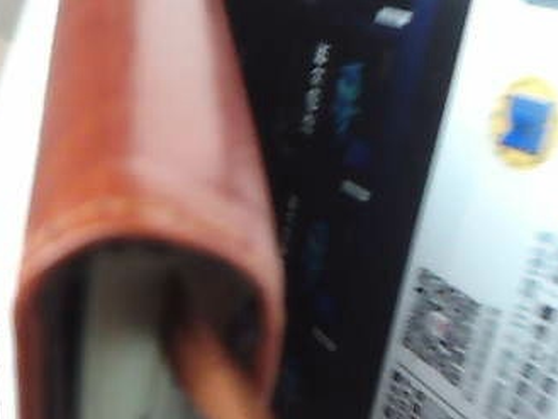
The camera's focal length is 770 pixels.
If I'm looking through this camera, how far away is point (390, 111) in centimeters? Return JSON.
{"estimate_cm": 16.2}

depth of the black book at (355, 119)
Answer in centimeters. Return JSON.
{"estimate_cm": 17.2}

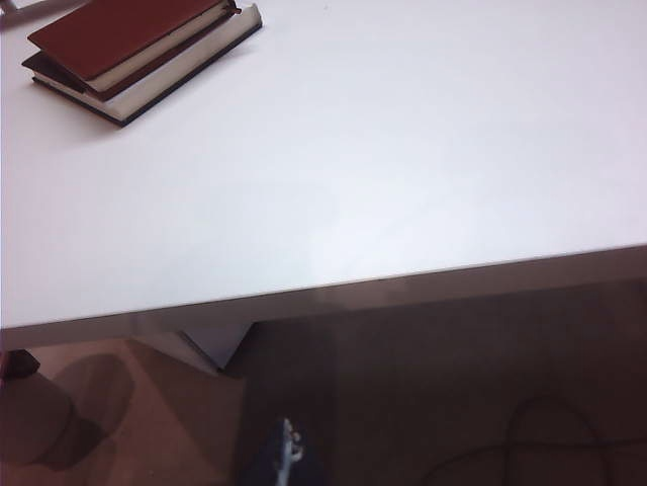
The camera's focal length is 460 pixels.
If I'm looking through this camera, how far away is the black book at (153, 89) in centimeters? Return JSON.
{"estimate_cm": 41.0}

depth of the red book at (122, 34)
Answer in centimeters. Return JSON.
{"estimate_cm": 42.0}

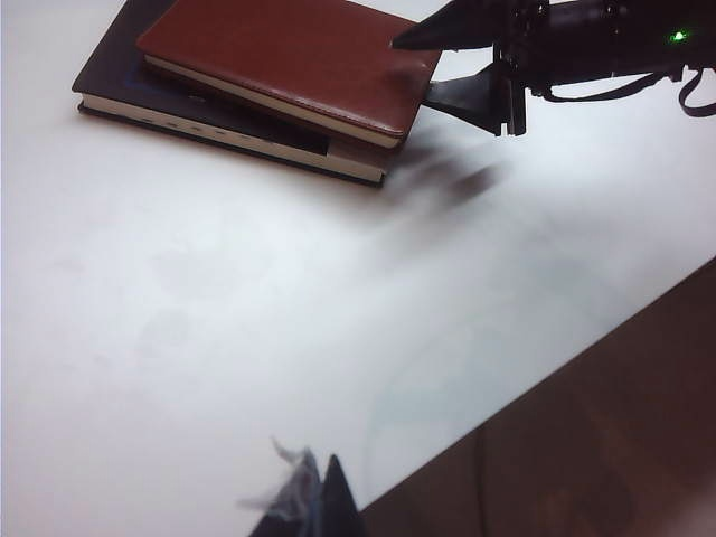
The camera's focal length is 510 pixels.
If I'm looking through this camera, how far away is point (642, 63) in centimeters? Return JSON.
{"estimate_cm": 35.4}

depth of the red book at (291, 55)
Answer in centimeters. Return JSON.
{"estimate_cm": 41.4}

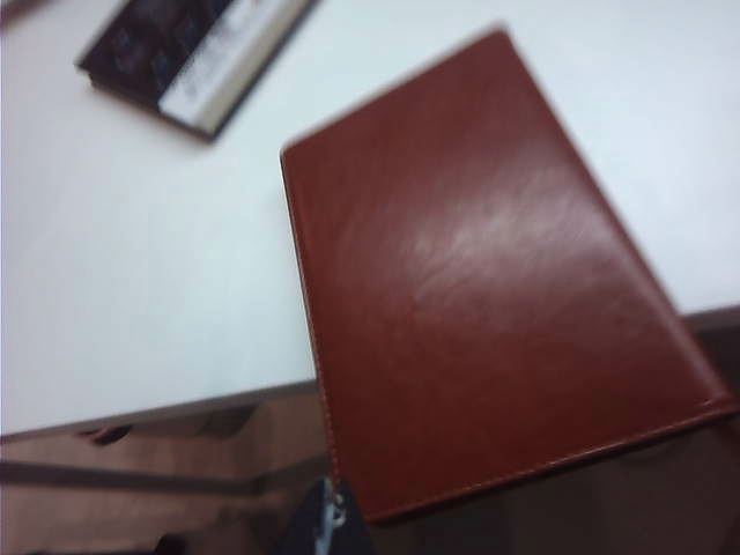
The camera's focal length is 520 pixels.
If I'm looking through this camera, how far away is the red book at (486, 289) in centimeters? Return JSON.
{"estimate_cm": 22.1}

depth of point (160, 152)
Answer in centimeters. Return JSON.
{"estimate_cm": 42.7}

